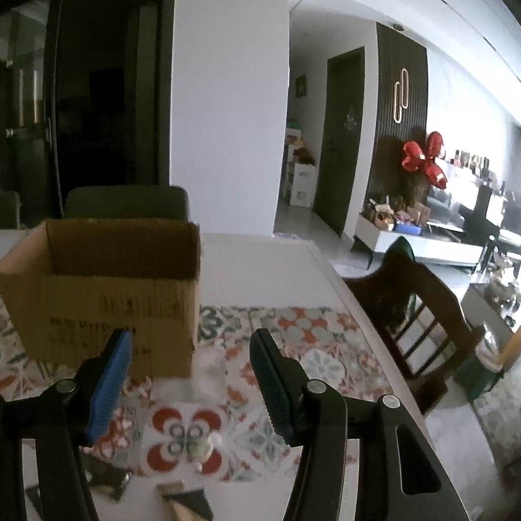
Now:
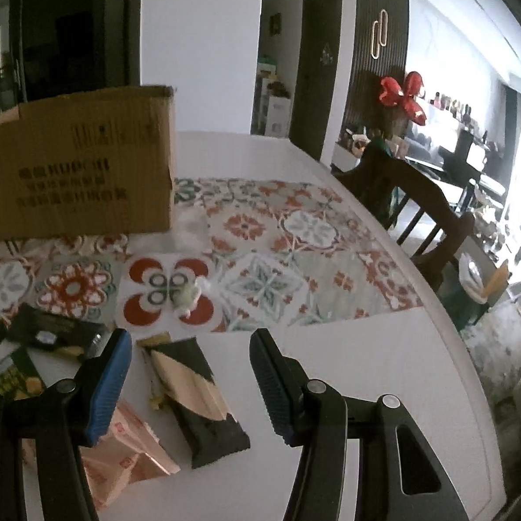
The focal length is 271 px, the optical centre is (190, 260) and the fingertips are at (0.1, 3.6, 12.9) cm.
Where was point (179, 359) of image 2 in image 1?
[189, 506]
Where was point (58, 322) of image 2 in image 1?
[93, 464]
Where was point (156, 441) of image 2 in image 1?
out of view
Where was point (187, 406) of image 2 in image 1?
out of view
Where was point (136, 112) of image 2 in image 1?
[162, 293]
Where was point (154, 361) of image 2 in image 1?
[171, 508]
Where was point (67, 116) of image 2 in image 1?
[97, 288]
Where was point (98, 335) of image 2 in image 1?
[127, 477]
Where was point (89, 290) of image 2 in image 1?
[117, 434]
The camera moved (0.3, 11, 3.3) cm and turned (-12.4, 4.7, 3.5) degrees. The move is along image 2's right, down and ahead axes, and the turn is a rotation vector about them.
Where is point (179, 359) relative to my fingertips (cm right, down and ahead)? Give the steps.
Same point in image 1: (189, 506)
Lens distortion: too large to triangulate
Depth: about 17.2 cm
Right of the camera: about -0.7 cm
Down from the camera: about 6.5 cm
From the fingertips = (right, down, depth) - fingertips = (-0.7, 6.5, 17.2) - (0.1, 3.6, 12.9) = (-0.8, 2.9, 4.3) cm
If I closed now, would that point be between the fingertips? no
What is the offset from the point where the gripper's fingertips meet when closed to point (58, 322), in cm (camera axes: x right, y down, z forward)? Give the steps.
Same point in image 1: (93, 464)
Lens distortion: too large to triangulate
Depth: about 19.5 cm
Right of the camera: about -10.6 cm
Down from the camera: about 5.0 cm
From the fingertips = (right, down, depth) - fingertips = (-10.6, 5.0, 19.5) - (0.1, 3.6, 12.9) = (-10.7, 1.4, 6.6) cm
If I closed now, would that point be between the fingertips? no
